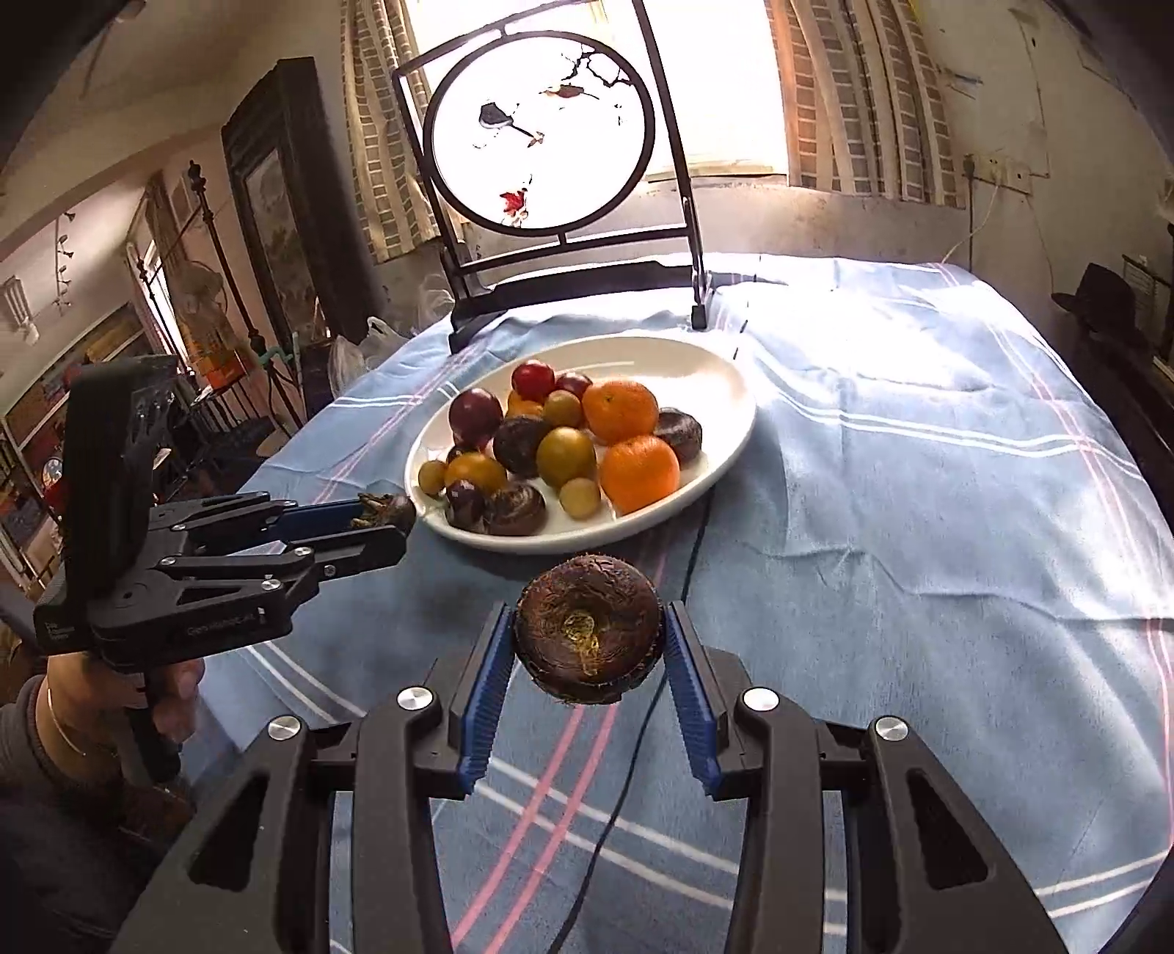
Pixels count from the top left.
The width of the yellow fruit near (564, 455) is 1.5 inches.
Of the pair the dark wrinkled fruit near (588, 637) and the white plate, the one farther out is the white plate.
